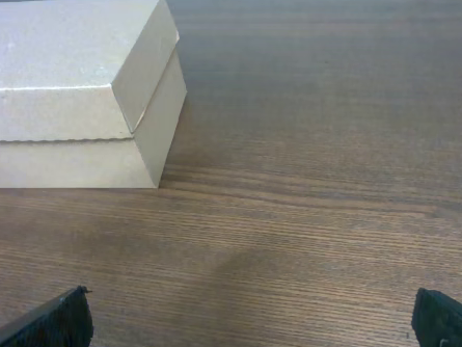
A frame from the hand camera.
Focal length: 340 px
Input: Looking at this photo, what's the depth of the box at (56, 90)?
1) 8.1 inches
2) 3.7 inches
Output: 1
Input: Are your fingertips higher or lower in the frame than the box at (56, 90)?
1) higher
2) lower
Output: 2
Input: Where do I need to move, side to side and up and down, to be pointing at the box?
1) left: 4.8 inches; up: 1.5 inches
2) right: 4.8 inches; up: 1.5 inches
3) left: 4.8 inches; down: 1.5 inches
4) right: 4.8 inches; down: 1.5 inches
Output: 1
